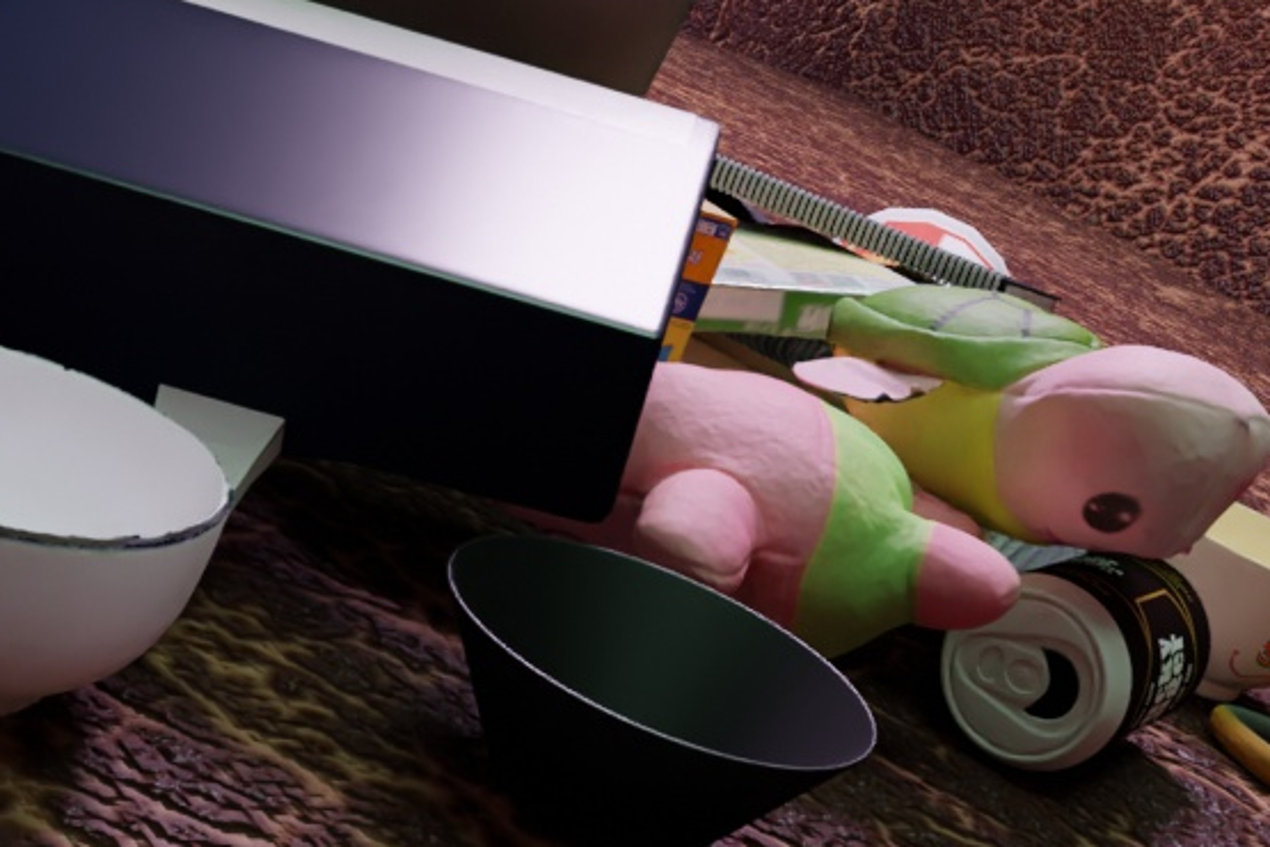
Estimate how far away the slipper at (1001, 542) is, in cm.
98.9
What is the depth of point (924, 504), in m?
0.871
